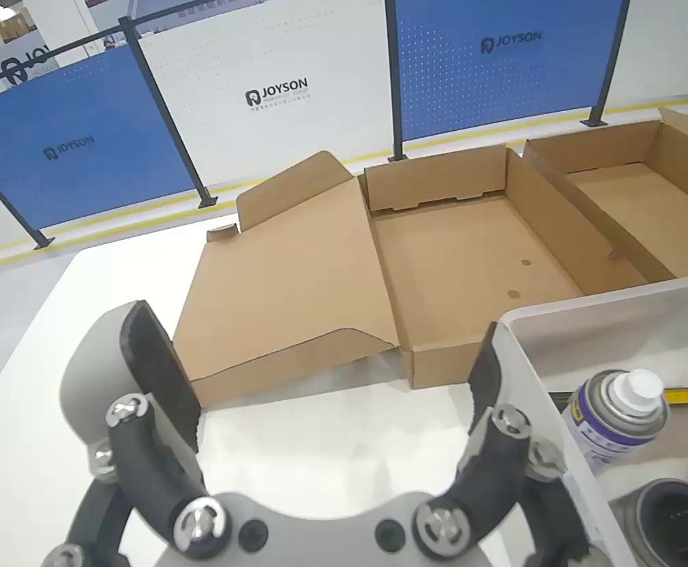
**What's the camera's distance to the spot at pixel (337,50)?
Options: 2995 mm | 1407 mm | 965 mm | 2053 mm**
2053 mm

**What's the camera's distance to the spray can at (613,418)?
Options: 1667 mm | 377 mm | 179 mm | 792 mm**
179 mm

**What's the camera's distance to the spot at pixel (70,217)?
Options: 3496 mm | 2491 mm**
2491 mm

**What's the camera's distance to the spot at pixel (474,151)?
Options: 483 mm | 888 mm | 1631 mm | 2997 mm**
483 mm

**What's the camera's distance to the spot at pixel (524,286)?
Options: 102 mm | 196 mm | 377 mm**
377 mm

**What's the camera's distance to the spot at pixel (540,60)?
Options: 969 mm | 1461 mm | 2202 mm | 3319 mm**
2202 mm

